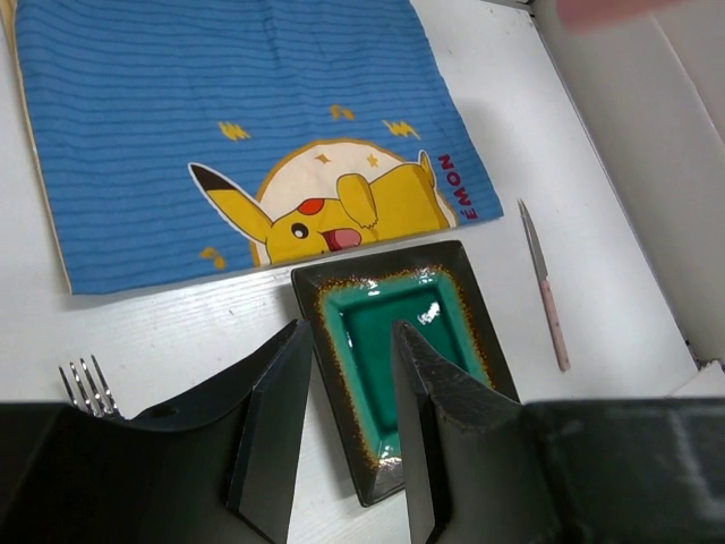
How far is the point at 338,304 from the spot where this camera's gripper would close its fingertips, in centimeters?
25.4

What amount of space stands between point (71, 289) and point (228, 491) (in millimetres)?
311

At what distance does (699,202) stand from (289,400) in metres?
0.818

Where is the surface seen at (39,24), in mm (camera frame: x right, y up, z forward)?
(-264, 205, 356)

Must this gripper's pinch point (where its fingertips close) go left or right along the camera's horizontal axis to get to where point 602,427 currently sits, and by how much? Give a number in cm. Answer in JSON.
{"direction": "right", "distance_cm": 2.3}

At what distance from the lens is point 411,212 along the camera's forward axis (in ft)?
1.633

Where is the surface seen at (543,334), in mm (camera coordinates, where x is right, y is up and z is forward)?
(220, -70, 549)

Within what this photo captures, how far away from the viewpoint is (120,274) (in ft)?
1.084

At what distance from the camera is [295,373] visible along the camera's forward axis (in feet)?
0.392

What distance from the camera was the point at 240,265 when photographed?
38.2cm

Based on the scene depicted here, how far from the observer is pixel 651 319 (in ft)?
2.244

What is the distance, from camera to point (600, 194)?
728 millimetres

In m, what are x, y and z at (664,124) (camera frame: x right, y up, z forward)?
(0.489, 0.252, 0.717)

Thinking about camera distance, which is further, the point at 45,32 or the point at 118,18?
the point at 118,18

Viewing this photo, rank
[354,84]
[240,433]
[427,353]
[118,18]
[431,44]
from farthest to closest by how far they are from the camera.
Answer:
[431,44] → [354,84] → [118,18] → [427,353] → [240,433]

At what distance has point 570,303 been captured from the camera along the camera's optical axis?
59.5 centimetres

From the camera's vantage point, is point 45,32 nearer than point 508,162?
Yes

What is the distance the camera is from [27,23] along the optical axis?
351mm

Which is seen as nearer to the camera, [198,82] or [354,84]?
[198,82]

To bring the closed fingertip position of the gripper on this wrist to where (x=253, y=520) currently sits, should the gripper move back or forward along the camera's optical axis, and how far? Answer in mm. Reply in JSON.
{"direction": "back", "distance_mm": 73}

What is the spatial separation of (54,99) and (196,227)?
0.145 meters

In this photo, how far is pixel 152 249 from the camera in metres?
0.349

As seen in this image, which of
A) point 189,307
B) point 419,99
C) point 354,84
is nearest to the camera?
point 189,307

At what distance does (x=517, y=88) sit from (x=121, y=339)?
0.667 metres

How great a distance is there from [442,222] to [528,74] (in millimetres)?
402

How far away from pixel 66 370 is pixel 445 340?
0.326 meters

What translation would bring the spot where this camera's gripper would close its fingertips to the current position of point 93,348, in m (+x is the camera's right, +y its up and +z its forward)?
(-0.187, -0.033, 0.162)
